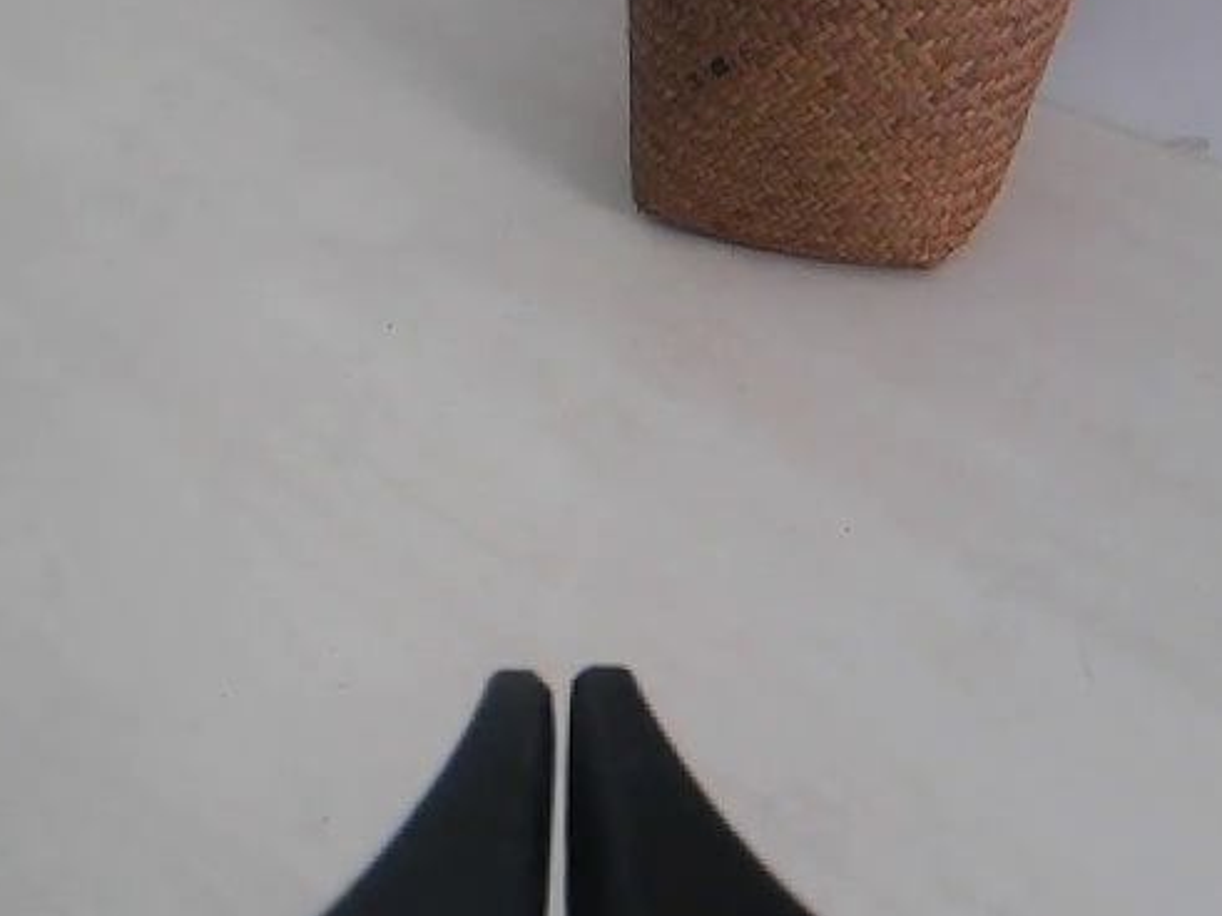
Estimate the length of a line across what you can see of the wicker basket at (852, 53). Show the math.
Physical span ≈ 17.7 cm
Edge pixels: (630, 74), (1044, 74)
Span in pixels = 1044 - 630 = 414 px
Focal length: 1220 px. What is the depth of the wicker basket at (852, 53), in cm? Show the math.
Distance from the camera = focal length · physical span / span in pixels = 1220 · 17.7 / 414 = 52.2 cm
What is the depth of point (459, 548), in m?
0.458
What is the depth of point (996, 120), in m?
0.528
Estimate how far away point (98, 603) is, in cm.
44.2
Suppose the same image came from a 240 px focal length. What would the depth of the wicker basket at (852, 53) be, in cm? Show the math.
Distance from the camera = focal length · physical span / span in pixels = 240 · 17.7 / 414 = 10.3 cm
